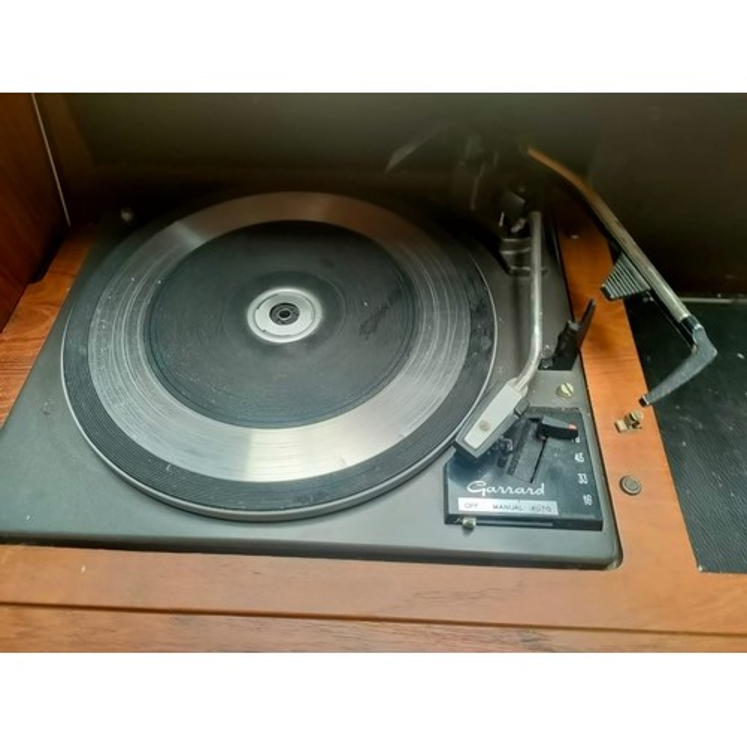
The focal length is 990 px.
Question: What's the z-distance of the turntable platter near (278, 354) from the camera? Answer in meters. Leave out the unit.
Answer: 0.62

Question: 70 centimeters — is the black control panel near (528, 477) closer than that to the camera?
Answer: Yes.

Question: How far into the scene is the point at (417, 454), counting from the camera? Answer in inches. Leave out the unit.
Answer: 22

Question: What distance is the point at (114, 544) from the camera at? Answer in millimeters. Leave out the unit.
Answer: 549

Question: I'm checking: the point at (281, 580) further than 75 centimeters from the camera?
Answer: No.

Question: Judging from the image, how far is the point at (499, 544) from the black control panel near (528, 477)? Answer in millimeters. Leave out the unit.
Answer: 42

